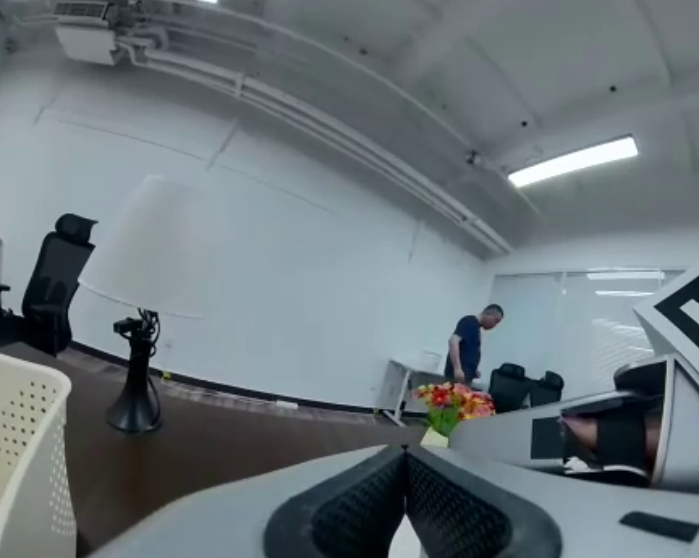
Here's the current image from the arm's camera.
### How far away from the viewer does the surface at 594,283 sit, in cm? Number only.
183.7

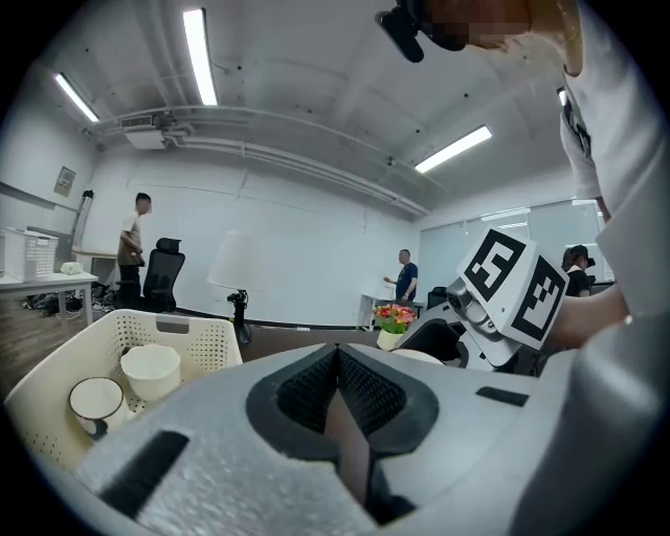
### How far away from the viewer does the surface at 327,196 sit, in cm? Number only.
292.0

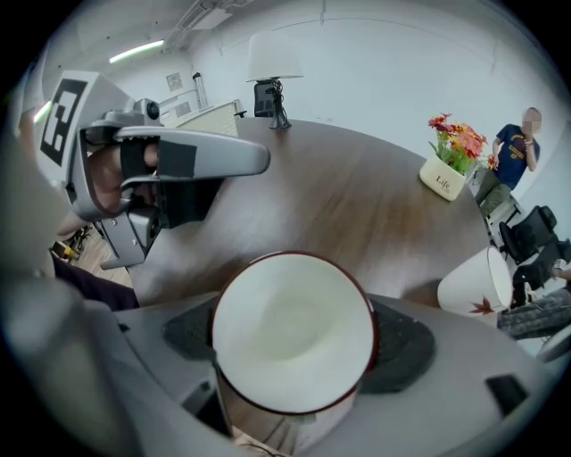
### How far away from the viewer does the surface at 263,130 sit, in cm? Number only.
47.2

